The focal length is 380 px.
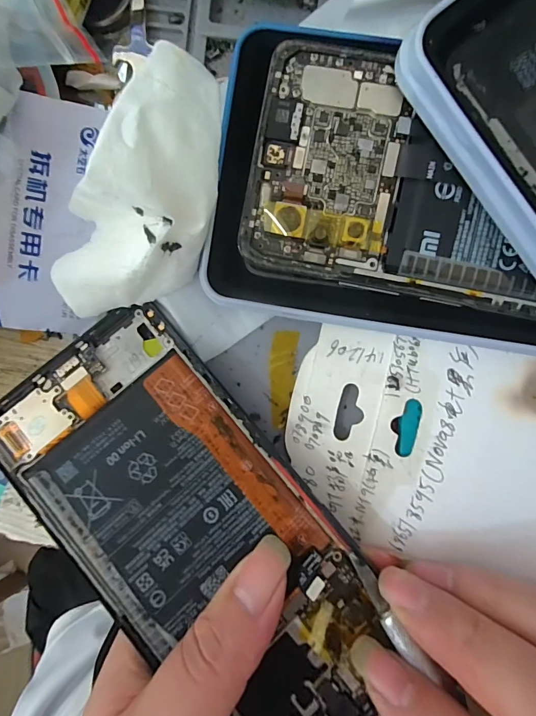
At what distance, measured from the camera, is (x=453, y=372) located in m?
0.147

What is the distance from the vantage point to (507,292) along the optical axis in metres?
0.127

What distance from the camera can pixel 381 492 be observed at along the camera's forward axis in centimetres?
15.8

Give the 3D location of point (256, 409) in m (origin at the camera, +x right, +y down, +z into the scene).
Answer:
(-0.005, 0.018, 0.157)

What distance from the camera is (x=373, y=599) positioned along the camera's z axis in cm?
14.2

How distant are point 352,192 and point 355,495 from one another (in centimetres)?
11.4

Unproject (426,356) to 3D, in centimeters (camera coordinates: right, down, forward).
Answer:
(6.0, -0.2, 14.7)

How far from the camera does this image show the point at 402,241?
4.92 inches

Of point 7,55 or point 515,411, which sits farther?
point 515,411

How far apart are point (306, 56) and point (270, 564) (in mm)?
169

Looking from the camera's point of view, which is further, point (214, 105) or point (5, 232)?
point (5, 232)

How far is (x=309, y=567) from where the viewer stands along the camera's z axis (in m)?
0.145

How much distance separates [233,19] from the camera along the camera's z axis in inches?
5.17

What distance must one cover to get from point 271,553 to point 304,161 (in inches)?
5.22

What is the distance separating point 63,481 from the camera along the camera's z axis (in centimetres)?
13.8

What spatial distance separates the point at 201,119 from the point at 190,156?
0.011 metres

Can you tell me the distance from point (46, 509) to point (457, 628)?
0.134 metres

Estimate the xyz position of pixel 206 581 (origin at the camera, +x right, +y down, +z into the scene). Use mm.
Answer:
(-22, 74, 143)

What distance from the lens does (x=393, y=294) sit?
0.131m

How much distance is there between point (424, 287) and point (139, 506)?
0.124 m

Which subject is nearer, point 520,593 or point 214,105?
point 214,105
